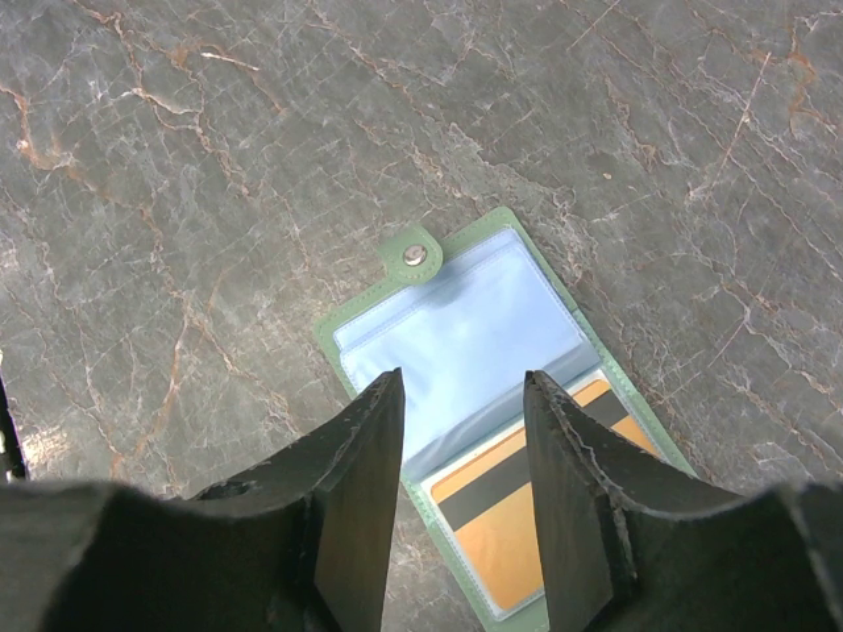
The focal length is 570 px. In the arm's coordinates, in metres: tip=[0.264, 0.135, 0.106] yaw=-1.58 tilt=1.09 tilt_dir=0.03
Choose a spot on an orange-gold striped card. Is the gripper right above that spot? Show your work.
Orange-gold striped card: pixel (481, 494)
Spot straight below the gripper: (479, 401)
Gap right in the picture ≈ 0.001 m
Gap up in the picture ≈ -0.037 m
Picture right, in the arm's axes = (cos(yaw), sin(yaw)) = (cos(-1.58), sin(-1.58)) = (-0.009, -1.000)
Picture up, in the arm's axes = (-sin(yaw), cos(yaw)) = (1.000, -0.009)
Move = gap right * picture right + gap up * picture up = 0.001 * (-0.009, -1.000) + (-0.037) * (1.000, -0.009) = (-0.037, -0.001) m
New position = tip + move = (0.264, 0.135) + (-0.037, -0.001) = (0.227, 0.134) m
Distance to move = sqrt((-0.037)^2 + (-0.001)^2) = 0.037 m
Lined up (within 0.02 m)? 0.037 >= 0.02, so no
